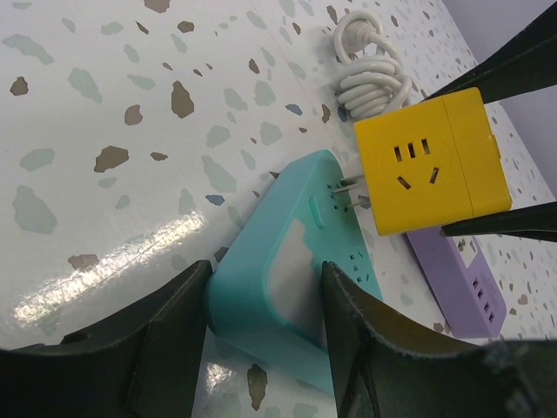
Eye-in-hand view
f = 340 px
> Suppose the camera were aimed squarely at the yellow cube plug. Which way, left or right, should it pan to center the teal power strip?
left
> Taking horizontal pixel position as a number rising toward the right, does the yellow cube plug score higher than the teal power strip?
yes
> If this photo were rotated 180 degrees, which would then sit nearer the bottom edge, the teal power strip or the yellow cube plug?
the yellow cube plug
